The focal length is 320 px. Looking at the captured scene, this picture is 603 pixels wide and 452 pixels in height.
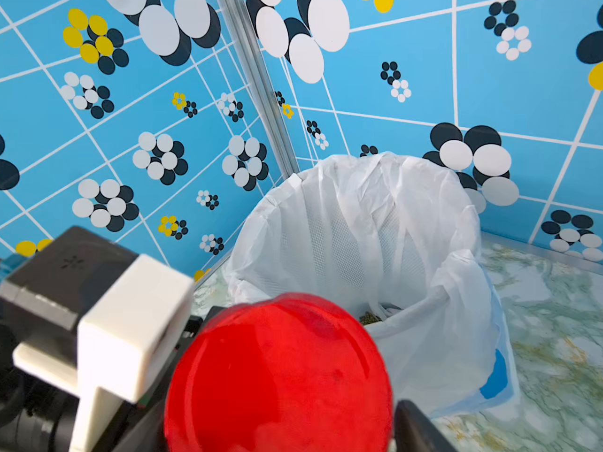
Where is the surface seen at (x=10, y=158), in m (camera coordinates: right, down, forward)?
(-0.462, -0.099, 0.464)

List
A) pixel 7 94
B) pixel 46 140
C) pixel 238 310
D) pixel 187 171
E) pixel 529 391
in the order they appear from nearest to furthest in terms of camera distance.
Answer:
pixel 238 310
pixel 529 391
pixel 7 94
pixel 46 140
pixel 187 171

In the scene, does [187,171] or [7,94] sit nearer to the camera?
[7,94]

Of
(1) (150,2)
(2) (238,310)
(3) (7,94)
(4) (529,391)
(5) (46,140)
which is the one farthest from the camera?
(1) (150,2)

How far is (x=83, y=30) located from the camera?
495mm

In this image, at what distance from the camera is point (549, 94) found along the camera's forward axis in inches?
17.44

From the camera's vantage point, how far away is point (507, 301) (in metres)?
0.507

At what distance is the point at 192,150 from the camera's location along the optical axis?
26.92 inches

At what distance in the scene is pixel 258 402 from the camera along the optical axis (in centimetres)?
7.3

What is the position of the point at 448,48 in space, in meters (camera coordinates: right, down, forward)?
(0.208, -0.238, 0.485)

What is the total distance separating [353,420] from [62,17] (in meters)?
0.654

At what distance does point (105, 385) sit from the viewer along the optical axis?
3.49 inches

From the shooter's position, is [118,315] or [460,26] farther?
[460,26]

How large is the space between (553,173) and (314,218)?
14.20 inches

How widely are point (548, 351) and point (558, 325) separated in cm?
4.4

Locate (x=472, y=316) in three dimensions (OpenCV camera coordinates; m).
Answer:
(0.124, 0.063, 0.240)

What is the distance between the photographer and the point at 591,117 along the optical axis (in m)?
0.431

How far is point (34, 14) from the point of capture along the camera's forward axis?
44.8cm

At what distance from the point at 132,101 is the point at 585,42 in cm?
66.4

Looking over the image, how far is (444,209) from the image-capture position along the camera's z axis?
318mm

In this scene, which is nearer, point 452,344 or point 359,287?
point 452,344

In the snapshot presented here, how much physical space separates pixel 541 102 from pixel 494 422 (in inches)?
15.46
